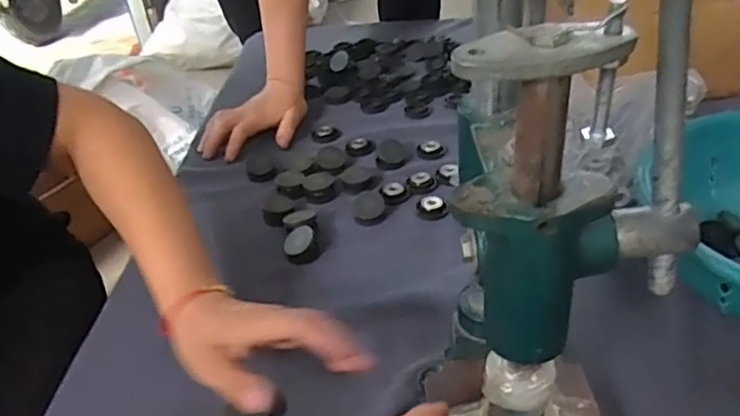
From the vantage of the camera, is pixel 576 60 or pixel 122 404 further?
pixel 122 404

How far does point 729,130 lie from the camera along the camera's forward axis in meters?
0.593

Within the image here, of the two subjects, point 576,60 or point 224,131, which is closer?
point 576,60

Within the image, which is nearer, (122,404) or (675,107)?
(675,107)

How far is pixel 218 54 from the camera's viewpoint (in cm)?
241.6

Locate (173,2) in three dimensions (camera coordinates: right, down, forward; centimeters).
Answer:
(-81.5, -85.3, 264.6)

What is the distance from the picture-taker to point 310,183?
69.5 centimetres

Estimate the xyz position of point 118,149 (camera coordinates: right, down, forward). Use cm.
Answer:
(-21.1, -5.0, 53.8)

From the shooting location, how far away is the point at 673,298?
0.515 meters

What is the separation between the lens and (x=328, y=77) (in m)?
0.964

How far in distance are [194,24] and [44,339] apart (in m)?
2.054

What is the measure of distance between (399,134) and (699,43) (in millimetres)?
368

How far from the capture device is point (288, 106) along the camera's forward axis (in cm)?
81.6

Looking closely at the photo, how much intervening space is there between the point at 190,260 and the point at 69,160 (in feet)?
0.517

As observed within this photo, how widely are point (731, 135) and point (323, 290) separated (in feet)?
1.325

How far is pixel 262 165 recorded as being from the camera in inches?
29.40

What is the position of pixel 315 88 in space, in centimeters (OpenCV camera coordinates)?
(-8.1, -17.8, 94.7)

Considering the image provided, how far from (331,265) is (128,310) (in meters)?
0.188

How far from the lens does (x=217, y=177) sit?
77.1 centimetres

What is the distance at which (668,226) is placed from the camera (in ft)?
1.084

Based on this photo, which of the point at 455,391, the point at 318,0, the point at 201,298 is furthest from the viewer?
the point at 318,0

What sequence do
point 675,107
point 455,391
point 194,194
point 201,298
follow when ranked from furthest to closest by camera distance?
1. point 194,194
2. point 201,298
3. point 455,391
4. point 675,107

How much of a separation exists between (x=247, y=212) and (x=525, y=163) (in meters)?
0.466
